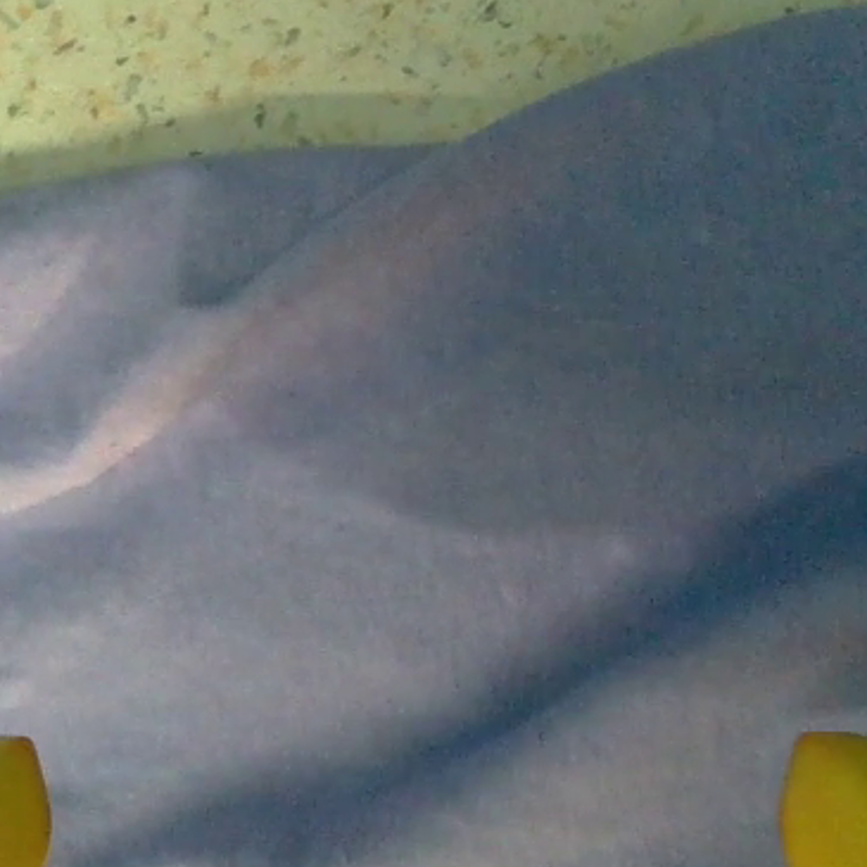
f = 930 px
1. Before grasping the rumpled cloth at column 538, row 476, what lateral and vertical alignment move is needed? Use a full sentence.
To line the gripper up with the rumpled cloth at column 538, row 476, it should move 0.7 inches right and 0.4 inches up.
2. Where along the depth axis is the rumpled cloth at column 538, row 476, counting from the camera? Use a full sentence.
The camera sees the rumpled cloth at column 538, row 476 at a depth of 5.1 inches.
